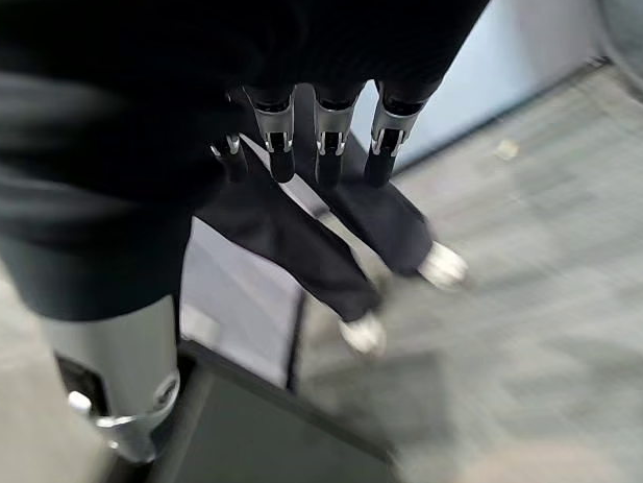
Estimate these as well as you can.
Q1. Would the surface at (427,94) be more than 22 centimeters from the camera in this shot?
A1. no

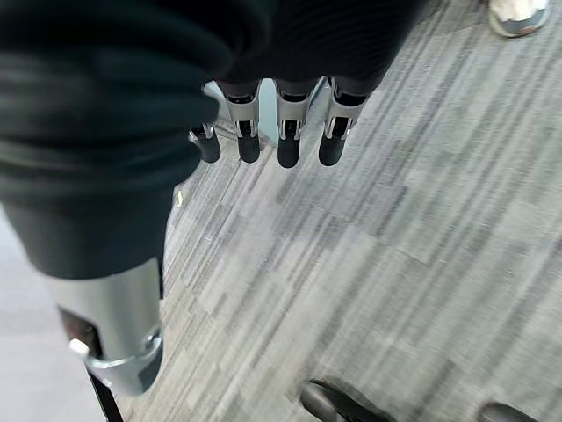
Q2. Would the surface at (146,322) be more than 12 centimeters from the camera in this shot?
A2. no

